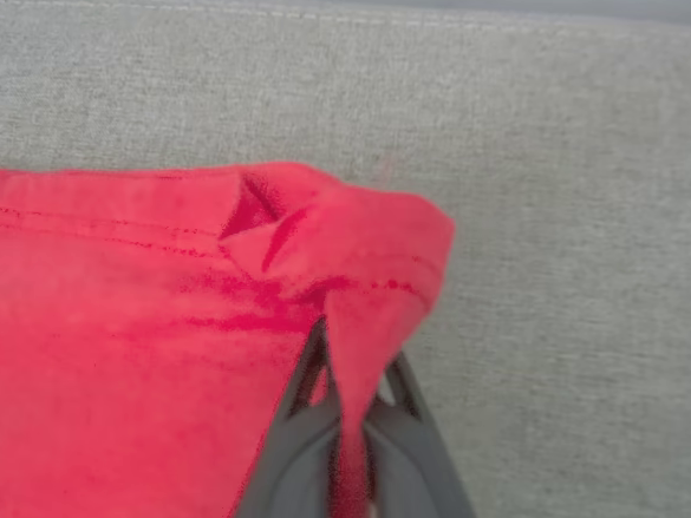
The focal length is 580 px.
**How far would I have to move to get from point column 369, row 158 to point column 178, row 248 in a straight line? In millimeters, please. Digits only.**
72

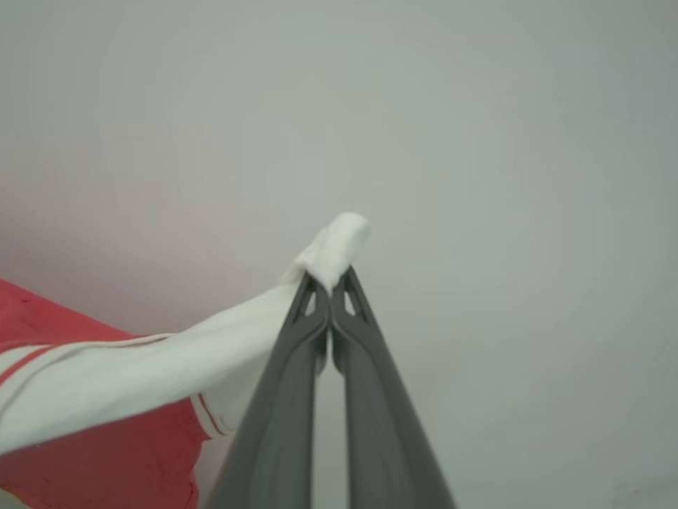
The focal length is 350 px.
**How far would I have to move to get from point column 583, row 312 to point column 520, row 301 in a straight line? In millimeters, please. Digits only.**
63

